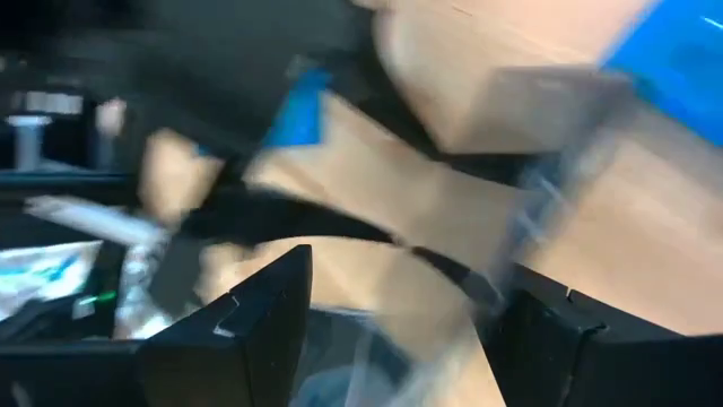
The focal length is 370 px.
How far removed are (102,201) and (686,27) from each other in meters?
0.514

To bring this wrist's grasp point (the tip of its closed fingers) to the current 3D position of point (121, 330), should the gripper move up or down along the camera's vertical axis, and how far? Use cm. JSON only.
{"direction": "down", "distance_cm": 17.4}

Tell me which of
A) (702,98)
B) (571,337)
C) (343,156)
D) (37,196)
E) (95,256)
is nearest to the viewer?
(571,337)

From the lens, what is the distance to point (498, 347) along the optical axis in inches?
3.54

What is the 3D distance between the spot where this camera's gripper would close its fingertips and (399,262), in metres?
0.094

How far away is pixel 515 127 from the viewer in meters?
0.160

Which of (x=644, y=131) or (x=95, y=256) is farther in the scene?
(x=95, y=256)

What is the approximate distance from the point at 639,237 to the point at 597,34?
7.8cm

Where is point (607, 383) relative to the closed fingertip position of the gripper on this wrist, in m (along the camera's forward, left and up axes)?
(-0.052, -0.028, -0.010)

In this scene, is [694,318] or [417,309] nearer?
[694,318]

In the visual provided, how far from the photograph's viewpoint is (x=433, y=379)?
0.626 ft

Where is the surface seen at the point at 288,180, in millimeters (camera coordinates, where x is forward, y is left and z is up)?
(264, 51, 17)

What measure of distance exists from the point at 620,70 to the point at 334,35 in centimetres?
10.4

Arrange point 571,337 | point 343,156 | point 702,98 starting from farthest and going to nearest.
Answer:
point 343,156, point 702,98, point 571,337

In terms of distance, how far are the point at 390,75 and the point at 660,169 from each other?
11.4 centimetres

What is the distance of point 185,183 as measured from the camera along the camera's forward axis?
38.0 cm

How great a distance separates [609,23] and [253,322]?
0.528ft

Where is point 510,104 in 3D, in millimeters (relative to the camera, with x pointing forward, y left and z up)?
(161, -65, 44)

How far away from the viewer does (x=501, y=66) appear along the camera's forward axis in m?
0.163

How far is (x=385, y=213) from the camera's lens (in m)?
0.207

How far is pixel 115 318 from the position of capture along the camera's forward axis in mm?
560

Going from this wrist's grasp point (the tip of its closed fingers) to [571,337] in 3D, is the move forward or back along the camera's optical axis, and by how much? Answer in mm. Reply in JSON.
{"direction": "back", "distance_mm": 45}

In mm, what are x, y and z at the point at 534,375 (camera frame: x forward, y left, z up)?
(76, -36, -35)

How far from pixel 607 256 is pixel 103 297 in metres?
0.638

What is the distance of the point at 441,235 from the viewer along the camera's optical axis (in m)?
0.184

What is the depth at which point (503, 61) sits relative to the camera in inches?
6.39
